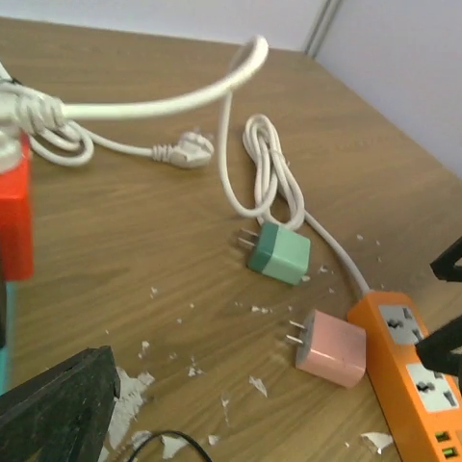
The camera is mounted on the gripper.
Suppose wrapping paper unrolled sideways across the frame reached the orange power strip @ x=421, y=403 first and the plug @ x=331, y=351 second. Which edge, left or right, did it start at? right
Sweeping the gripper from the image's right edge toward its left edge, which object does it meet first, the orange power strip or the plug? the orange power strip
